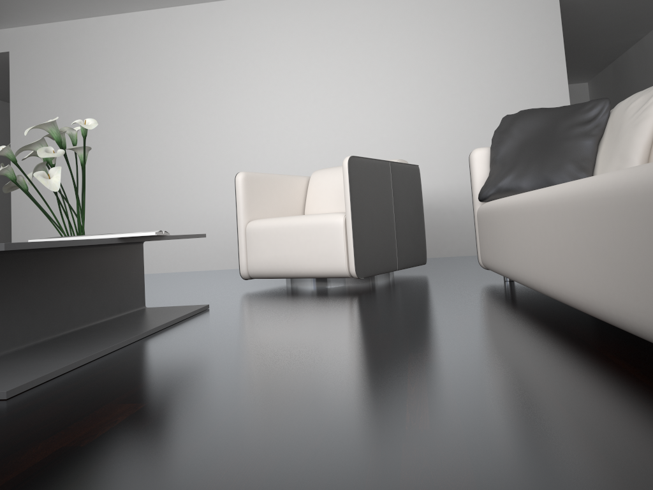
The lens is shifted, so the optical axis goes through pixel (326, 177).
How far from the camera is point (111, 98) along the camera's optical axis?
17.6 ft

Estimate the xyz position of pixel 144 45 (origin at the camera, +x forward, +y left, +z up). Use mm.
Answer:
(5363, 1739, 1260)

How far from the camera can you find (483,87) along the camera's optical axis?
484cm

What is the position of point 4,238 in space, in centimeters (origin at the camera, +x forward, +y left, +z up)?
(726, 417, -79)

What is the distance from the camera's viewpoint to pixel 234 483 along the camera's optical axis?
0.68 metres

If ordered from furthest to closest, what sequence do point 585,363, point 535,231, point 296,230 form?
point 296,230
point 535,231
point 585,363

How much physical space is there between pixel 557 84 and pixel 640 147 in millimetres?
2812

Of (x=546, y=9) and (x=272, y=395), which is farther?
(x=546, y=9)

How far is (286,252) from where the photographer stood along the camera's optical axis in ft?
9.68

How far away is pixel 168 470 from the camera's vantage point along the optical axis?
735 mm

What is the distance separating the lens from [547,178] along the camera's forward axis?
7.97 ft

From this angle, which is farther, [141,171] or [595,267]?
[141,171]

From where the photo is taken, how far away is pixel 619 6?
5450mm

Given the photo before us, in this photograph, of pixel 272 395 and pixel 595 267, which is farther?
pixel 595 267

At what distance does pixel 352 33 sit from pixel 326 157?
1.14 metres

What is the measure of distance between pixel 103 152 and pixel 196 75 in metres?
1.16

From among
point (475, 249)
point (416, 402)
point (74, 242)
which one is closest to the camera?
point (416, 402)

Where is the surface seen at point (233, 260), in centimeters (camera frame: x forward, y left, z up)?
(506, 84, -75)

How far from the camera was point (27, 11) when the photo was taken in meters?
5.23

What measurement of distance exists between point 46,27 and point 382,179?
13.9 feet

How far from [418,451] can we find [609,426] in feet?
0.92

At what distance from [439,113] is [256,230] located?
7.93ft

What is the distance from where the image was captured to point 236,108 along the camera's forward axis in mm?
5169
